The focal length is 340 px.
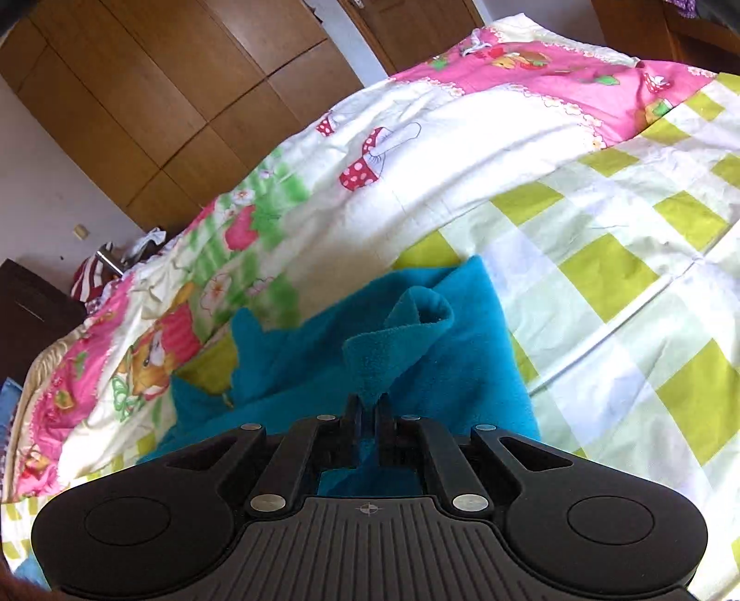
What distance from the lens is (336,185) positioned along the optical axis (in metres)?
0.43

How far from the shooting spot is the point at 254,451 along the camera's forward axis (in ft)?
0.25

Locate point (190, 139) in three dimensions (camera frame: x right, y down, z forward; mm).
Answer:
(-1051, -1036, 1609)

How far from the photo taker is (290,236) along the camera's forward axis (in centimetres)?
42.7

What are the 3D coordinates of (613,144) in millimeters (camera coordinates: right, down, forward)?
(261, -188, 268)

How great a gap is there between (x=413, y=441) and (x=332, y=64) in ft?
6.75

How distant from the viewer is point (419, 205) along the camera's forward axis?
0.34m

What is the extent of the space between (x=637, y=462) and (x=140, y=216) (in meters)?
2.50

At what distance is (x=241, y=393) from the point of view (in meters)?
0.31

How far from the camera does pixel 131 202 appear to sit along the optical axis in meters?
1.75

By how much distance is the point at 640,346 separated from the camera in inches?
6.32

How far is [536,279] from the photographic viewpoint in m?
0.23

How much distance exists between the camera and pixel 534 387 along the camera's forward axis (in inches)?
7.70

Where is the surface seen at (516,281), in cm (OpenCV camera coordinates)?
(10.6, -2.6, 23.5)

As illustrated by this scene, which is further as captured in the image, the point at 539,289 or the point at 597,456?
the point at 539,289

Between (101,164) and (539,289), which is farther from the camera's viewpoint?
(101,164)

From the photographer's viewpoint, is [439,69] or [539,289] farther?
[439,69]

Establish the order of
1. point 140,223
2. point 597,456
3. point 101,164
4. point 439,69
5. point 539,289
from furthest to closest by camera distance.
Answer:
1. point 140,223
2. point 101,164
3. point 439,69
4. point 539,289
5. point 597,456

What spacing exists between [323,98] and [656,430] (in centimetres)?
205.6

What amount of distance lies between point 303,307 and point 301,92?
1795 millimetres

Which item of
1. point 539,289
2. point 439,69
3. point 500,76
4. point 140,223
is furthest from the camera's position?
point 140,223

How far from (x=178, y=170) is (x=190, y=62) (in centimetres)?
67.8

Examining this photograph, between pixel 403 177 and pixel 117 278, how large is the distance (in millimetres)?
1454
